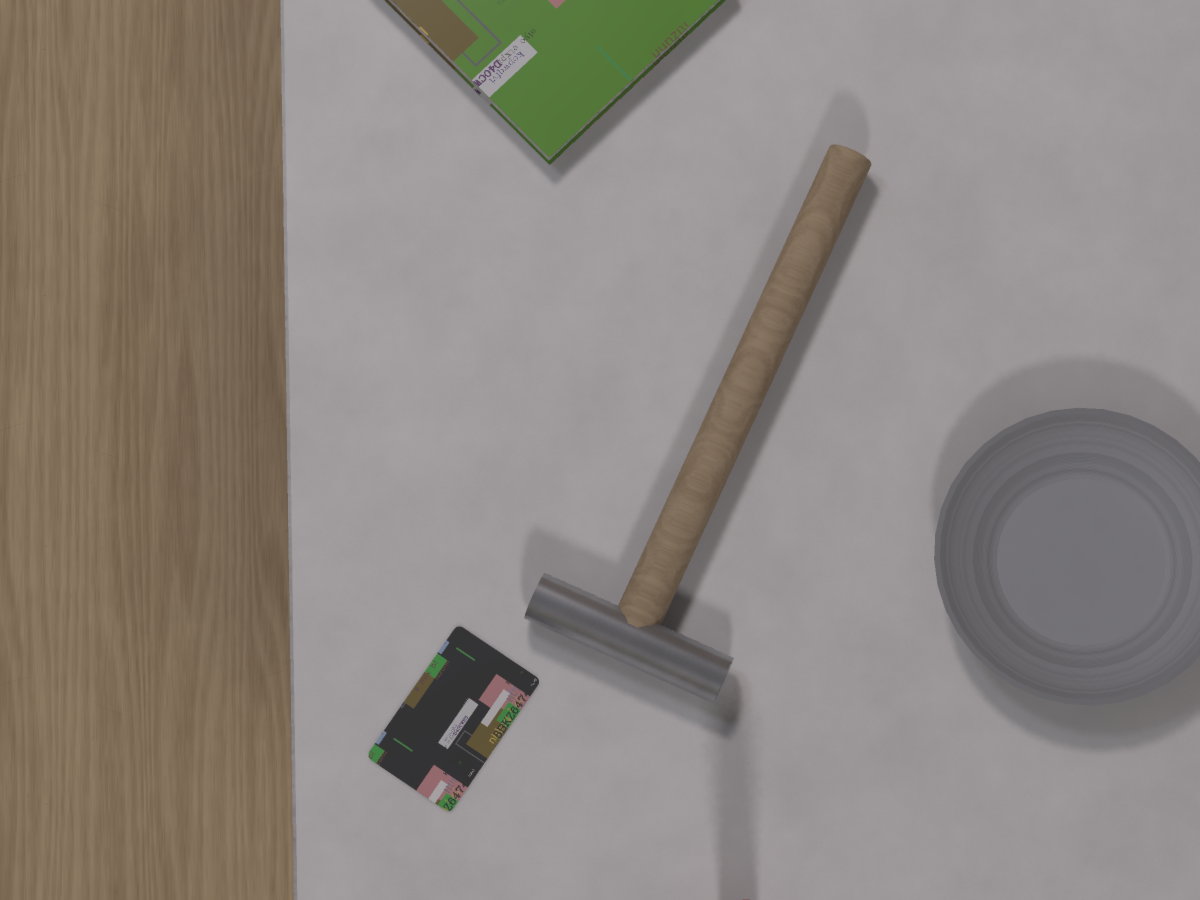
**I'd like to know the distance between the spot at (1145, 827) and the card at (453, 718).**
0.37m.

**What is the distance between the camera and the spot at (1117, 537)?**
2.33m.

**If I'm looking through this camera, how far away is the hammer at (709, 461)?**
2.32m.

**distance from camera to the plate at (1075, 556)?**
2.33m.

